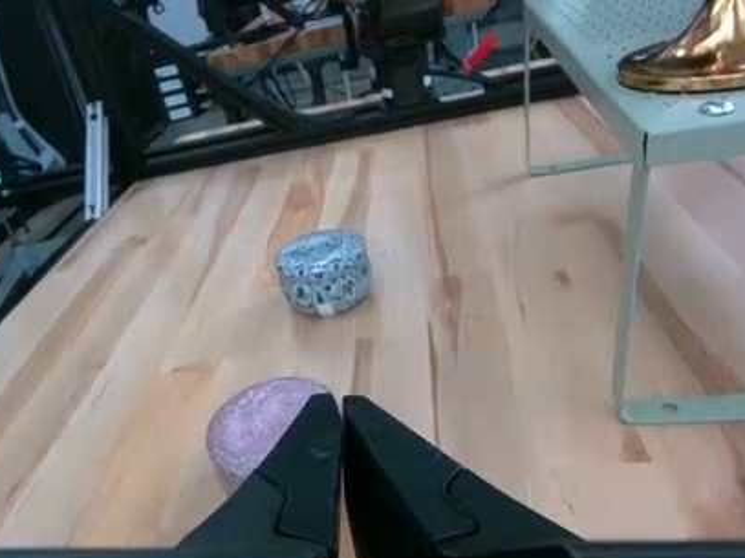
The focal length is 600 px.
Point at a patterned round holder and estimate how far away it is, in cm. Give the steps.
Location: (323, 262)
Edges: (280, 284), (369, 262)
Apparent size = √((369 − 280)² + (284 − 262)²) = 92 px
Actual size ≈ 5.9 cm
Depth = focal length × actual size ÷ apparent size = 600 × 5.9 ÷ 92 = 38.5 cm
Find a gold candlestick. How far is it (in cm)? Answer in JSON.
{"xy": [733, 53], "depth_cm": 20.0}
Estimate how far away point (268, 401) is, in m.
0.27
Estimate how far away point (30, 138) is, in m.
2.46
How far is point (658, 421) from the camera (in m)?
0.26
